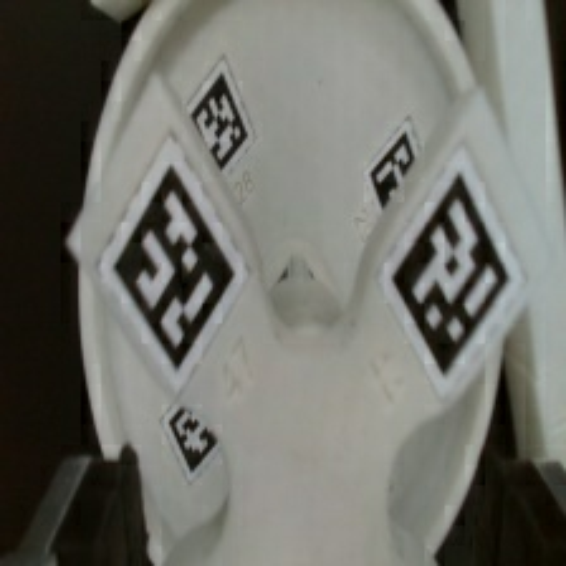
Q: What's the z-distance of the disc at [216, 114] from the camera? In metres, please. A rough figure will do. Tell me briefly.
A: Seen from the camera, the disc at [216, 114] lies at a depth of 0.19 m.
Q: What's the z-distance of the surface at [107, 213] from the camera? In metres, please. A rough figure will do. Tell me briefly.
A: Seen from the camera, the surface at [107, 213] lies at a depth of 0.09 m.
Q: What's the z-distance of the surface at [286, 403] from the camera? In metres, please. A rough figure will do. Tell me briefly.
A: Seen from the camera, the surface at [286, 403] lies at a depth of 0.10 m.
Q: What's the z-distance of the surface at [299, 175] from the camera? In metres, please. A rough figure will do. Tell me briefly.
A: Seen from the camera, the surface at [299, 175] lies at a depth of 0.19 m.
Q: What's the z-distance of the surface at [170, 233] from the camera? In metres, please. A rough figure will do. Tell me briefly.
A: Seen from the camera, the surface at [170, 233] lies at a depth of 0.09 m.
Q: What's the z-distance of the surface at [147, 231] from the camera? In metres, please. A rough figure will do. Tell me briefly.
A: Seen from the camera, the surface at [147, 231] lies at a depth of 0.09 m.
